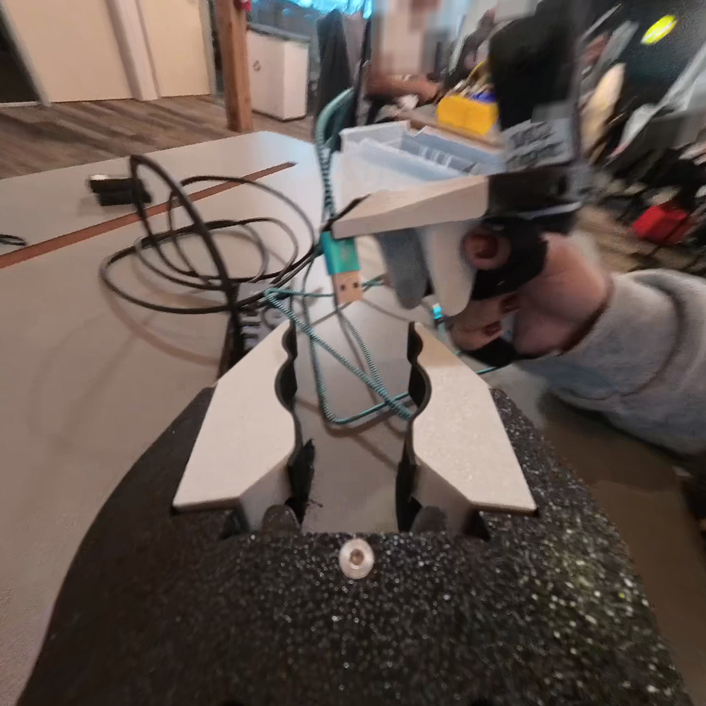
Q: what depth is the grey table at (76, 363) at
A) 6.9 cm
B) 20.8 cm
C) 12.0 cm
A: B
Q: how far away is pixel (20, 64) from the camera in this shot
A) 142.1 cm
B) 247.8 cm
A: B
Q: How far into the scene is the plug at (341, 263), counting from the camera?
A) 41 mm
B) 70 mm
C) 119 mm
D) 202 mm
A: C
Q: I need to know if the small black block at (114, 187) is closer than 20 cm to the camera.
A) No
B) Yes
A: A
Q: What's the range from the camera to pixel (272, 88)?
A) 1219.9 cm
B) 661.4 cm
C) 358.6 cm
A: C
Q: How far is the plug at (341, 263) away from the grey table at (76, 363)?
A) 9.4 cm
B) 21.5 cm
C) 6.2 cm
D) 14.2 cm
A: B
